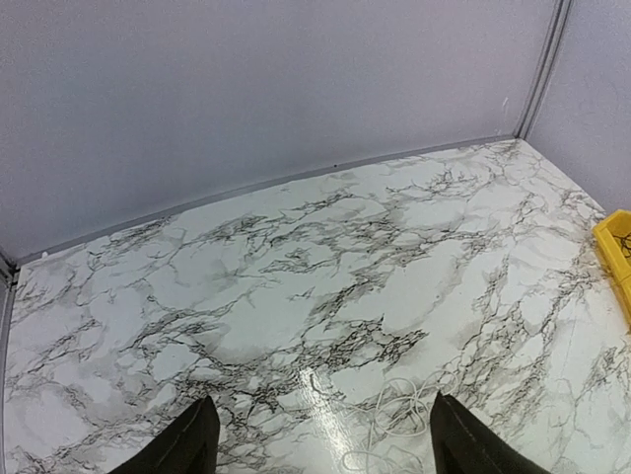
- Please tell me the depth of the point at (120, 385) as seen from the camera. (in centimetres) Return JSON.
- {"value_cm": 30.4}
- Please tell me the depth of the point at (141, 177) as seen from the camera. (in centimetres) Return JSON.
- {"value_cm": 45.4}
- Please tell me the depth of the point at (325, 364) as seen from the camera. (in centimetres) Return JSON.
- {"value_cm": 33.8}
